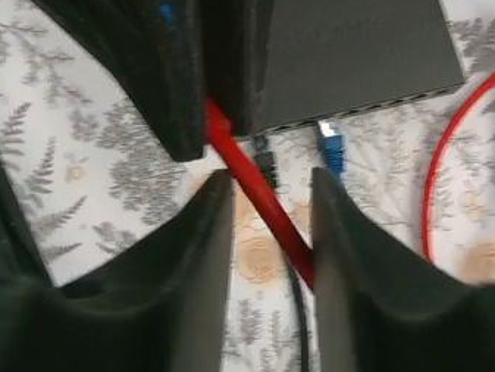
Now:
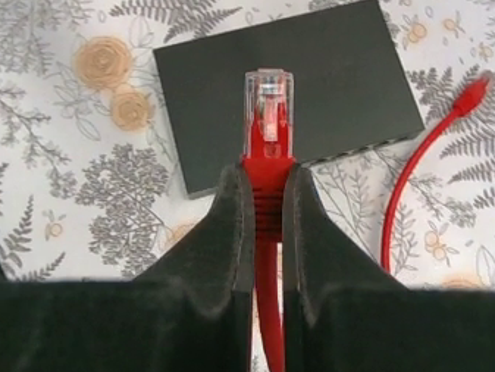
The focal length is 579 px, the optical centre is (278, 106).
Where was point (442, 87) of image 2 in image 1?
[487, 39]
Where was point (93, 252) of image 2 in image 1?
[113, 197]
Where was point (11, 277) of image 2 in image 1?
[28, 219]
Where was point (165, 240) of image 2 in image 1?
[187, 189]
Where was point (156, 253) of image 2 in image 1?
[178, 203]
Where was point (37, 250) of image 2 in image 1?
[58, 192]
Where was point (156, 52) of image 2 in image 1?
out of view
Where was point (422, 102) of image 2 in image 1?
[464, 54]
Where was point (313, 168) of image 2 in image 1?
[345, 120]
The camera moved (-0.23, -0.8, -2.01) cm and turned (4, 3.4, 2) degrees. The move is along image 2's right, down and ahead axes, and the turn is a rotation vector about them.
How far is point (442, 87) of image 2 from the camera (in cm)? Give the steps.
Same point in image 1: (487, 39)
Lens distortion: small
Corrected for the turn = (487, 39) rotated by (-4, -3.4, -2) degrees = (446, 74)
Disparity in y = 74 - 87 = -13 px
Pixels from centre = 74 - 106 = -32 px
Depth = (focal length × move down - pixels from centre × move ahead) / disparity = (579 × (-0.8) - (-32) × (-2.01)) / (-13) = (-463.2 - 64.32) / (-13) = -527.52 / (-13) = 40.6 cm
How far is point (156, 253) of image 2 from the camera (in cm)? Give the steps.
Same point in image 1: (178, 203)
Lens distortion: small
Corrected for the turn = (178, 203) rotated by (-4, -3.4, -2) degrees = (145, 251)
Disparity in x = 145 - 156 = -11 px
Pixels from centre = 145 - 278 = -133 px
Depth = (focal length × move right - pixels from centre × move ahead) / disparity = (579 × (-0.23) - (-133) × (-2.01)) / (-11) = (-133.17 - 267.33) / (-11) = -400.5 / (-11) = 36.4 cm
